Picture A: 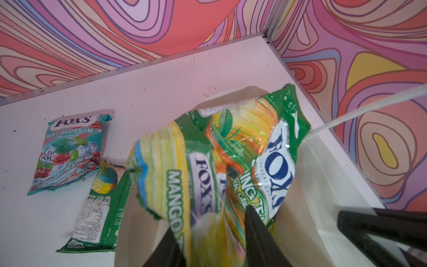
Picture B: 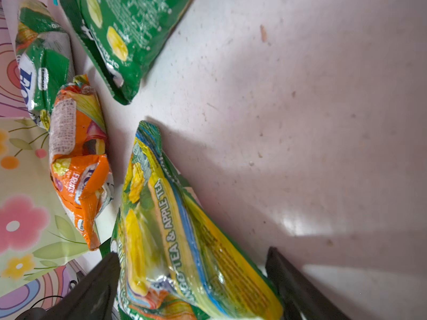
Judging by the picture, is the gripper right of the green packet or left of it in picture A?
right
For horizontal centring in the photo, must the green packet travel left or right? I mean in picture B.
right
